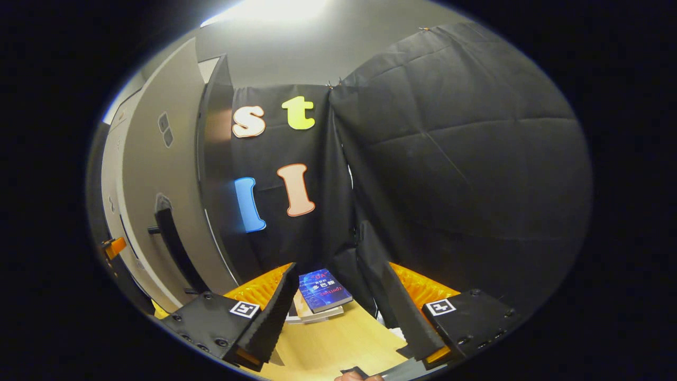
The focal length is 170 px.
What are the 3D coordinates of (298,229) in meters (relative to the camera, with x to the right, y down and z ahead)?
(-0.230, 0.226, 0.897)

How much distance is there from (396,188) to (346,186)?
1.137ft

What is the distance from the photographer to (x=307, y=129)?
36.28 inches

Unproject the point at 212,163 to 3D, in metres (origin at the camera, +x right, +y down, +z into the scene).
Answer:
(-0.308, -0.083, 0.320)

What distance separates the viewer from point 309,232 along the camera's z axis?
3.055ft

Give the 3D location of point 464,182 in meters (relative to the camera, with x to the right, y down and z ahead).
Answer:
(0.363, -0.038, 0.393)

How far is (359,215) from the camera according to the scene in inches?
37.09

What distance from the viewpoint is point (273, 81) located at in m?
0.800

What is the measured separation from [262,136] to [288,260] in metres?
0.791

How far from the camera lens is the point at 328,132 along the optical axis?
97.0cm

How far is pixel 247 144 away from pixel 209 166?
0.544 meters

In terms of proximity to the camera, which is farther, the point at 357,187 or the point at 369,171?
the point at 357,187

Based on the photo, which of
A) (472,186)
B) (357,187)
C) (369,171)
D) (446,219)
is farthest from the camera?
(357,187)

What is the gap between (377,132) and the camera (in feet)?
2.190

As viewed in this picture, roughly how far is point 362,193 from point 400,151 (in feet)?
1.173

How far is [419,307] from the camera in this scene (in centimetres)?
7.0

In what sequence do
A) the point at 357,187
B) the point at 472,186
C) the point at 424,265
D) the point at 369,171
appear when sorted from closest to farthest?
1. the point at 472,186
2. the point at 424,265
3. the point at 369,171
4. the point at 357,187

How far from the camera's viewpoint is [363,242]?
91.1 centimetres

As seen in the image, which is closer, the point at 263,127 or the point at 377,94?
the point at 377,94

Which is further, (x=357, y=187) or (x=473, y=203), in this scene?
(x=357, y=187)

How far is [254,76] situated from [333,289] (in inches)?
55.05

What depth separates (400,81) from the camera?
50.1 cm

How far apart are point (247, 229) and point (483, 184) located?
0.950m
